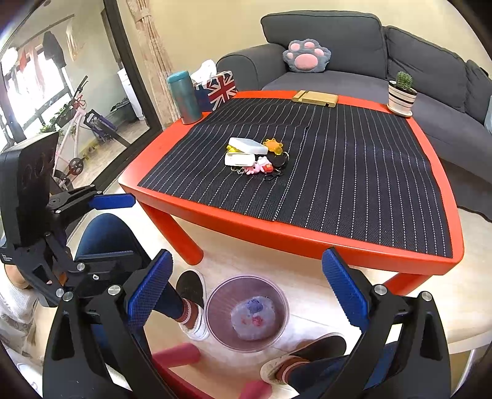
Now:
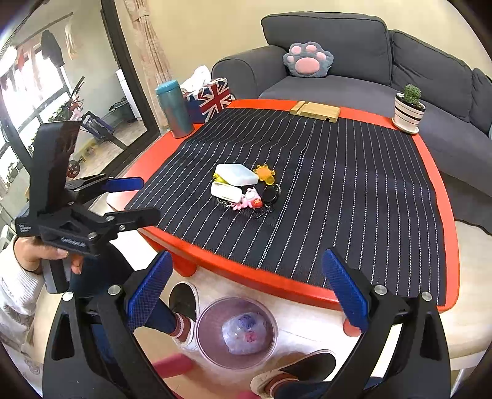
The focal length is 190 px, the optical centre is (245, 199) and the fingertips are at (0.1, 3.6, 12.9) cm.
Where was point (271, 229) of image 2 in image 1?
[282, 188]
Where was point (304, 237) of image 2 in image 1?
[313, 195]
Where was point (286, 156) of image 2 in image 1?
[292, 132]
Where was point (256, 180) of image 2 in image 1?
[266, 151]
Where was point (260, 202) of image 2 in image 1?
[271, 166]
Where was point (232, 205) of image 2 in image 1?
[245, 171]
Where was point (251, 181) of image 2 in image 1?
[261, 151]
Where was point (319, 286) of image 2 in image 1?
[332, 234]
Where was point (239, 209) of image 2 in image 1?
[252, 173]
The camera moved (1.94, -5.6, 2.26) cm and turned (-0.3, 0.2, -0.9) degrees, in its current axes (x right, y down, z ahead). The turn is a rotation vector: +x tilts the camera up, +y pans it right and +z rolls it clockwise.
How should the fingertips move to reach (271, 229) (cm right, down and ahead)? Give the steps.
Match in image 1: (282, 188)
Lens distortion: small
Without the rotation = (282, 188) rotated by (0.3, -0.2, 0.9) degrees = (281, 188)
Shift in y = 188 - 229 = -41 px
Pixels from centre = 188 - 199 = -11 px
Depth = (focal length * move down - pixels from centre * move ahead) / shift = (190 * (-5.6) - (-11) * 2.26) / (-41) = (-1064 - (-24.86)) / (-41) = -1039.14 / (-41) = 25.3 cm
Right of the camera = (x - centre x) * depth / focal length = (271 - 245) * 25.3 / 190 = 3.5 cm
Down from the camera = (y - centre y) * depth / focal length = (229 - 199) * 25.3 / 190 = 4.0 cm
Offset = (right, down, depth) - fingertips = (3.5, 4.0, 25.3) - (0.1, 3.6, 12.9) = (3.4, 0.4, 12.4) cm
If I closed now, would that point be between the fingertips? no
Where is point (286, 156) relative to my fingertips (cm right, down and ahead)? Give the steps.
Match in image 1: (292, 132)
Lens distortion: too large to triangulate
Depth by eye ~ 33.4 cm
Right of the camera ~ 7.5 cm
Down from the camera ~ -7.8 cm
Offset = (right, down, depth) - fingertips = (7.5, -7.8, 33.4) - (0.1, 3.6, 12.9) = (7.4, -11.4, 20.5) cm
If I closed now, would that point be between the fingertips? no
